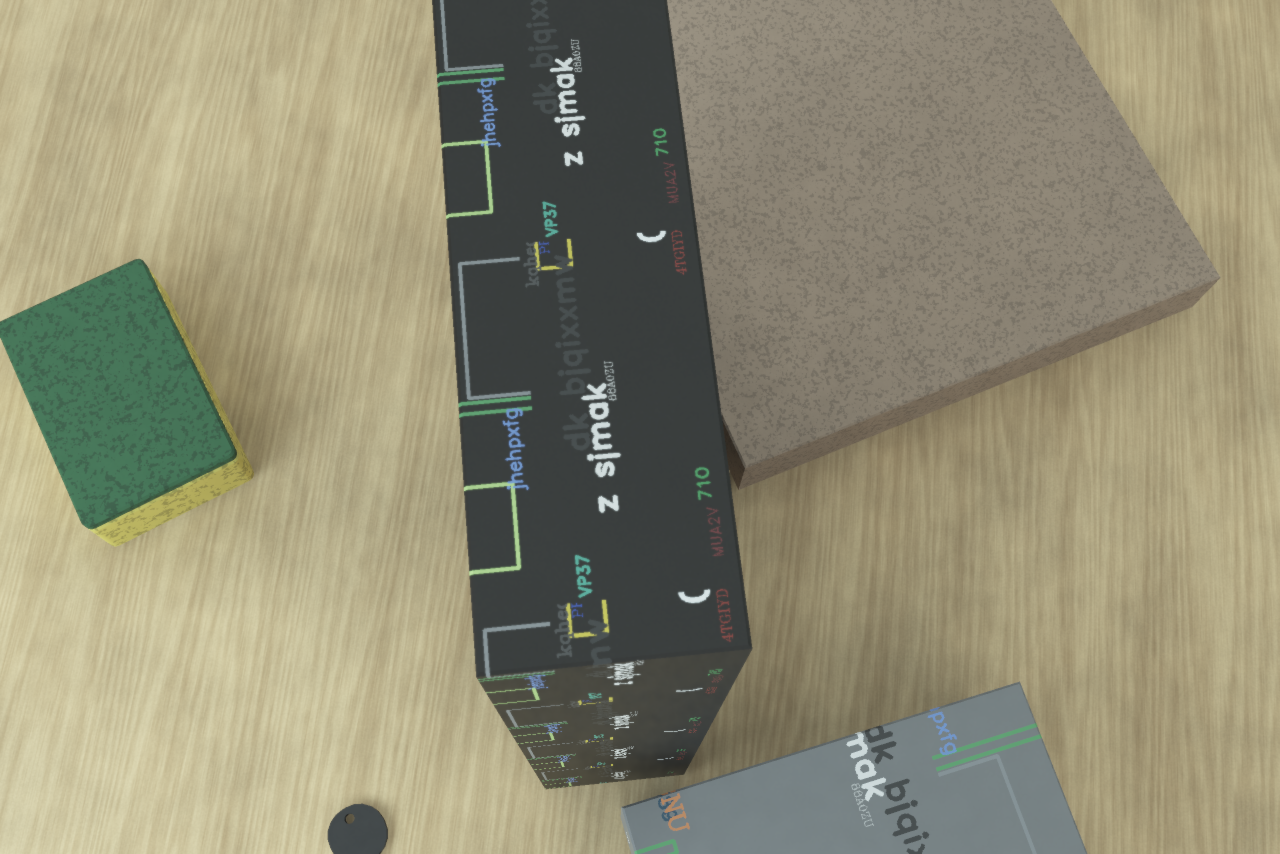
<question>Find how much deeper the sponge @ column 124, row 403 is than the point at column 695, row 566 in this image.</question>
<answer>28.3 centimeters</answer>
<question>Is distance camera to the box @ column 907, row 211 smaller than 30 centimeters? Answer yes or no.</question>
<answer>No</answer>
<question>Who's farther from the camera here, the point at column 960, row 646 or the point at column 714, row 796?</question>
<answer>The point at column 960, row 646</answer>
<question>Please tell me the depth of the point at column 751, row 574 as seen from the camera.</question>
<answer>58.3 centimeters</answer>
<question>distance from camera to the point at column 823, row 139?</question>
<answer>61.5 centimeters</answer>
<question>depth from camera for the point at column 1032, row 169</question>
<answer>61.2 centimeters</answer>
